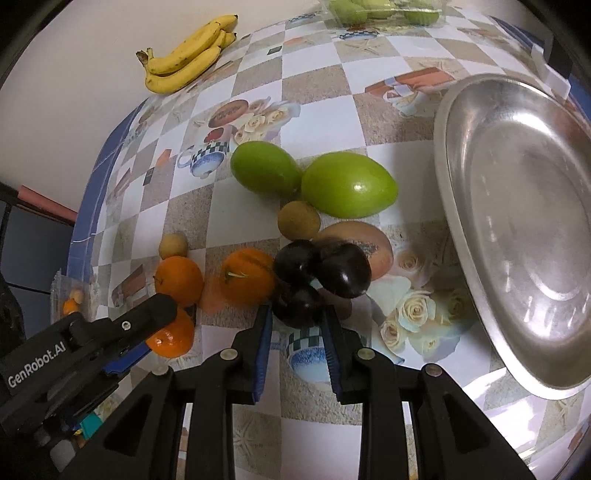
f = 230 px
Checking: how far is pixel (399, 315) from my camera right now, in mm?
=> 113 mm.
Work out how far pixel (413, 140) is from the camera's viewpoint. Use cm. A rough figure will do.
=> 13 cm.
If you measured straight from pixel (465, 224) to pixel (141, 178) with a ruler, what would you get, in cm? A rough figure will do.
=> 36 cm.
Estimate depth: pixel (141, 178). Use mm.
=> 254 mm.
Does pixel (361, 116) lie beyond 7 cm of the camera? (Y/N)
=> Y.
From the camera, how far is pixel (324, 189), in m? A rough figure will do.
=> 0.11 m.
